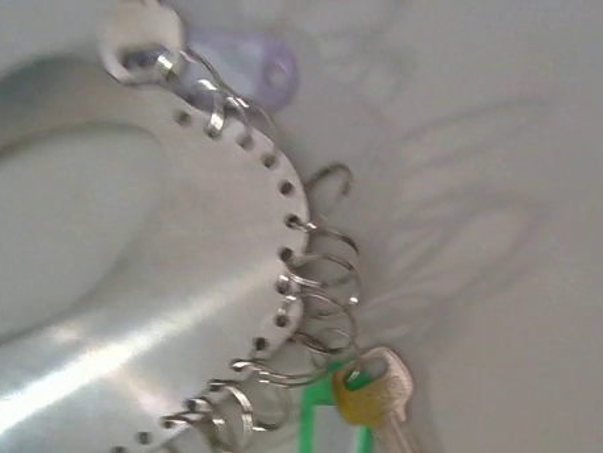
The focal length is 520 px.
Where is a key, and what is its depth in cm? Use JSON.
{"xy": [140, 23], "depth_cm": 15.3}
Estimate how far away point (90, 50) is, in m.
0.15
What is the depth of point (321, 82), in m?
0.15
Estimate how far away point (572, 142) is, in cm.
15.4
